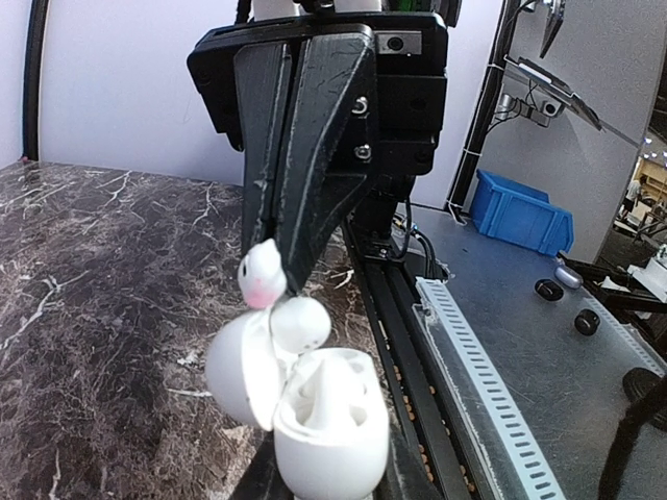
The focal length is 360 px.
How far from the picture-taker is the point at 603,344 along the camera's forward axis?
1.346 ft

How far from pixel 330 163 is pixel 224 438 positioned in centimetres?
19.3

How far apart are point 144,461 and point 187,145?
2.122 ft

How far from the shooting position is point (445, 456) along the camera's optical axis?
231 millimetres

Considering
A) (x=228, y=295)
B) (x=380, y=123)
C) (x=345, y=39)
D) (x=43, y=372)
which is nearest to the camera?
(x=345, y=39)

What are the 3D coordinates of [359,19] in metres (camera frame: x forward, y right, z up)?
(0.113, 0.013, 0.086)

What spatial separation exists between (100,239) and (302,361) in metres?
0.42

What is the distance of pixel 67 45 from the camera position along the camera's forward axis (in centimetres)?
54.9

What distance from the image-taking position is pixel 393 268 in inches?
19.43

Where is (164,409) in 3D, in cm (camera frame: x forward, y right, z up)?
(22.0, -11.4, -11.2)

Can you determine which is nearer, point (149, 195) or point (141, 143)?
point (149, 195)

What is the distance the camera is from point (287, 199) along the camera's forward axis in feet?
0.30

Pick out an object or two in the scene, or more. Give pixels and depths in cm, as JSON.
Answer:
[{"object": "perforated rail", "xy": [490, 365], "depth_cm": 33.5}, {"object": "case", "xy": [328, 427], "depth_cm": 6.1}, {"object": "lid", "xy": [239, 370], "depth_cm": 7.3}]

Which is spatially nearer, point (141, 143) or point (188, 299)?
point (188, 299)

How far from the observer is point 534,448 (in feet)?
0.79

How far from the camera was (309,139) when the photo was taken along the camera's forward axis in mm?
93

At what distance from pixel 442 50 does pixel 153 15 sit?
2.338 feet

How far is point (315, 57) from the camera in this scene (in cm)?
9.9
